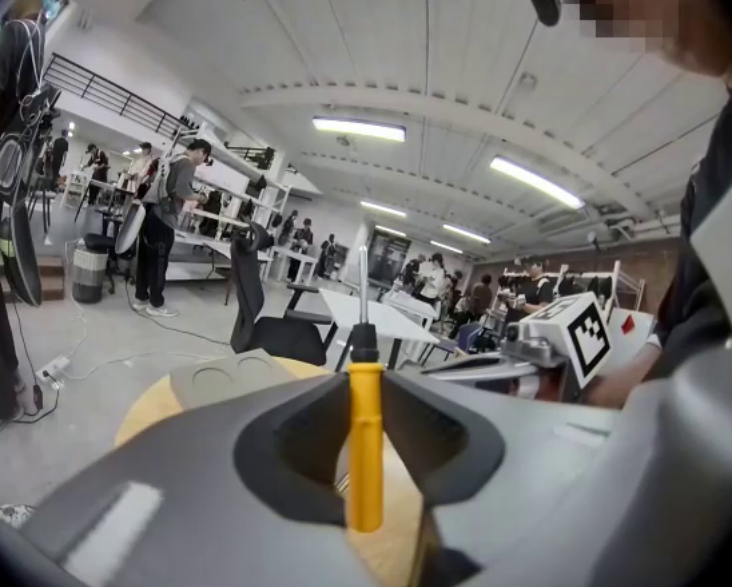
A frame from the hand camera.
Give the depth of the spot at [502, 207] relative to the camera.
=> 3.19 metres
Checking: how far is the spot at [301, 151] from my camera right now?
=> 3.68 metres
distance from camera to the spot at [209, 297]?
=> 2.24 metres
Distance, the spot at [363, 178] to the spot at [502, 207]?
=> 2.99 metres
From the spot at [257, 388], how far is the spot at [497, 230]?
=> 5.63 metres
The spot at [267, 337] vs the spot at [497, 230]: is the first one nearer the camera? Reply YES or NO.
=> YES
